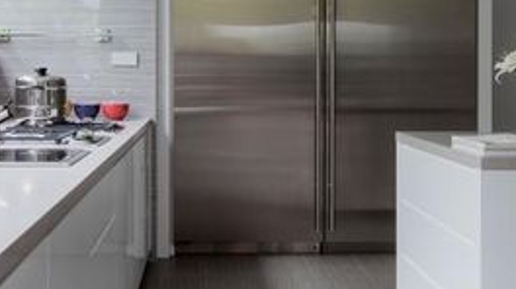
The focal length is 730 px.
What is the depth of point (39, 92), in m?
3.551
